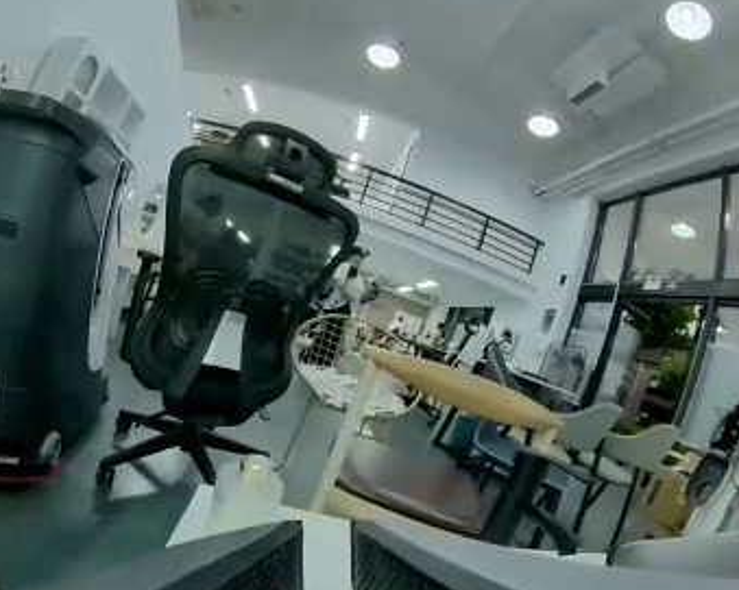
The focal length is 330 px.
Camera distance of the surface at <79, 181> (centimetres)?
67.6
Where along the depth axis is the surface at <99, 382>, counting from the camera (centimetres)?
98.5
Work out how far the surface at <421, 284> is from the camera's viewpoint. Report lengths in centimetres.
644.1
From where this photo was taken, how far away is the surface at <493, 77> (centimetres)?
512.7
Which of the two, the surface at <275, 155> or the surface at <125, 207>, is further from the camera?
surface at <125, 207>
